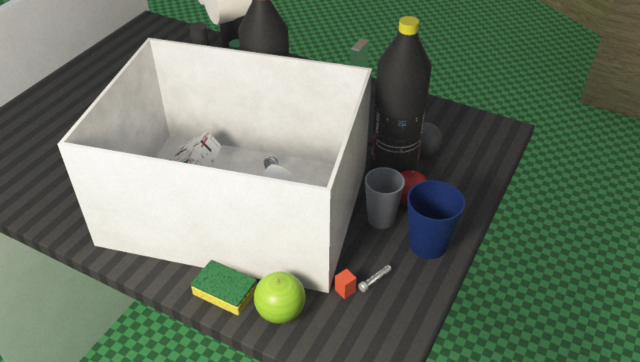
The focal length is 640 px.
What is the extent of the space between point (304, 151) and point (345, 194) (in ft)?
0.784

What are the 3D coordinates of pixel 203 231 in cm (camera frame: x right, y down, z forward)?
(-17.6, 7.6, 96.9)

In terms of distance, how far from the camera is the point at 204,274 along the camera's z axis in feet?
3.243

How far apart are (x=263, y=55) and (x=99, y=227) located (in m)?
0.391

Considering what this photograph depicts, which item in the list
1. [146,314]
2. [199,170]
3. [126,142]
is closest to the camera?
[199,170]

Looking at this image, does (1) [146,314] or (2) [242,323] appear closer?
(2) [242,323]

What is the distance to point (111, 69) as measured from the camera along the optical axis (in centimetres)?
145.1

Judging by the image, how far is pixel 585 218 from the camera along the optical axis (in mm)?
2317

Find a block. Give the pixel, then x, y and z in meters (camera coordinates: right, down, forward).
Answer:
(345, 283), at (0.038, 0.155, 0.967)

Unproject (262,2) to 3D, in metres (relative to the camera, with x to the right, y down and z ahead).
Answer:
(-0.097, -0.298, 1.072)

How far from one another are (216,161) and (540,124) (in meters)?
1.886

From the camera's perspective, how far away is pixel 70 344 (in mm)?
1829

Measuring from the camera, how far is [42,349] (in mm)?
1727

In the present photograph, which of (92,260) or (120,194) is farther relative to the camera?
(92,260)

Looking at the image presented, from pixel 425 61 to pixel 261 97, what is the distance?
304mm

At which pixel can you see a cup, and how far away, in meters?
(383,202), 1.041 meters

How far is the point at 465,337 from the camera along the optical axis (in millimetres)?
1953

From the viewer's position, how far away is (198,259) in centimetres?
102.2

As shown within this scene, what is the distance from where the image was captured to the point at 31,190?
1.163 meters

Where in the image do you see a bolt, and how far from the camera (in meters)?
(373, 278), 1.002 meters
